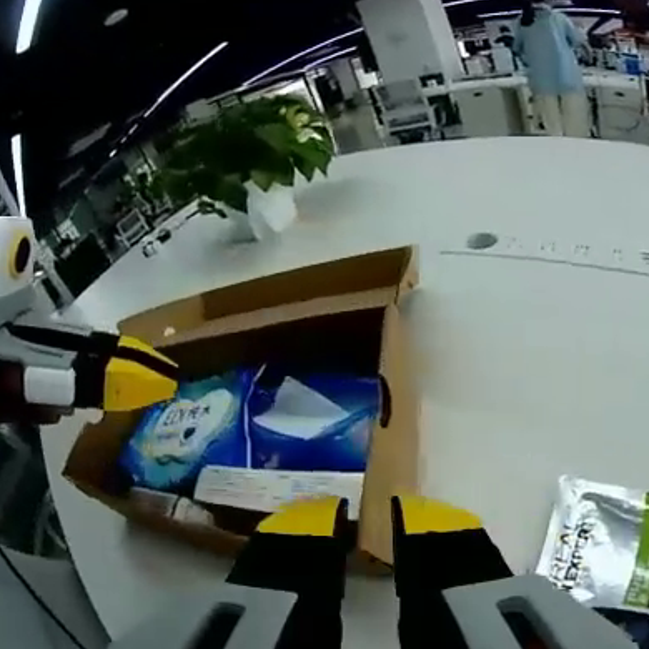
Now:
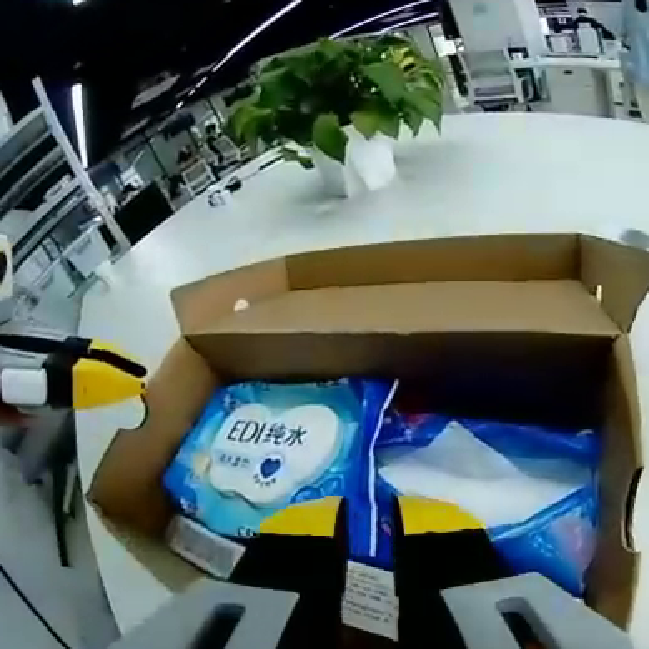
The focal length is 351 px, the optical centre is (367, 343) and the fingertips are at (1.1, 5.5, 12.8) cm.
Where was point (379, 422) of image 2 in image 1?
[251, 389]
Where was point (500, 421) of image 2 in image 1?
[325, 374]
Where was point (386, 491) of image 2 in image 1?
[258, 431]
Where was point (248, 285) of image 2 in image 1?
[175, 316]
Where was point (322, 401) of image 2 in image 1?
[221, 386]
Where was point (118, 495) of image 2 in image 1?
[88, 471]
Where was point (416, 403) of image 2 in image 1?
[279, 375]
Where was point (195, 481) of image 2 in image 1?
[142, 460]
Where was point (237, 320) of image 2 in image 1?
[166, 340]
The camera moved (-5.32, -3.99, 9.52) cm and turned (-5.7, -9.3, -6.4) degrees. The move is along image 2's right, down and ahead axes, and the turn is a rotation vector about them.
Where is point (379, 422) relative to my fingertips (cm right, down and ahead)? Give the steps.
Match in image 1: (251, 389)
Lens distortion: small
Corrected for the turn = (251, 389) rotated by (5.7, 9.3, 6.4) degrees = (310, 343)
Disparity in y = 343 - 422 = -79 px
Pixels from centre = 343 - 343 = 0 px
Depth = (focal length * move down - pixels from centre * move ahead) / disparity = (351 * (-3.99) - 0 * 9.52) / (-79) = (-1400.49 - 0) / (-79) = -1400.49 / (-79) = 17.7 cm
Right of the camera = (x - centre x) * depth / focal length = (379 - 367) * 17.7 / 351 = 0.6 cm
Down from the camera = (y - centre y) * depth / focal length = (422 - 343) * 17.7 / 351 = 4.0 cm
From the fingertips = (right, down, depth) - fingertips = (0.6, 4.0, 17.7) - (1.1, 5.5, 12.8) = (-0.5, -1.5, 4.9) cm
Between the fingers? no
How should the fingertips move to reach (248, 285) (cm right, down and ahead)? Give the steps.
Match in image 1: (175, 316)
Lens distortion: too large to triangulate
Depth by eye ~ 32.3 cm
Right of the camera ~ -11.5 cm
Down from the camera ~ -5.6 cm
From the fingertips = (right, down, depth) - fingertips = (-11.5, -5.6, 32.3) - (1.1, 5.5, 12.8) = (-12.6, -11.1, 19.5) cm
Between the fingers? no
